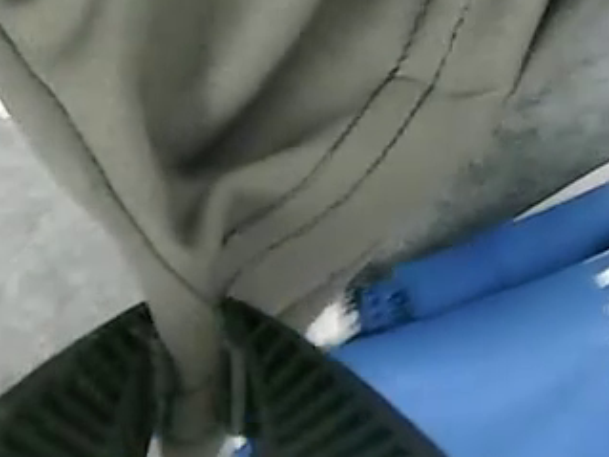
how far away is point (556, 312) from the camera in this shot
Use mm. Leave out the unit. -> 176
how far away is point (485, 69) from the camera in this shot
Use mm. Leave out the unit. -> 174
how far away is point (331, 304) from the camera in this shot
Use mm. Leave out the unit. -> 183
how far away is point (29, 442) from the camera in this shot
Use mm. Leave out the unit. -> 97
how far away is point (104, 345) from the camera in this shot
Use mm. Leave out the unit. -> 118
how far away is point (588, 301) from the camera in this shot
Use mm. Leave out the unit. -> 175
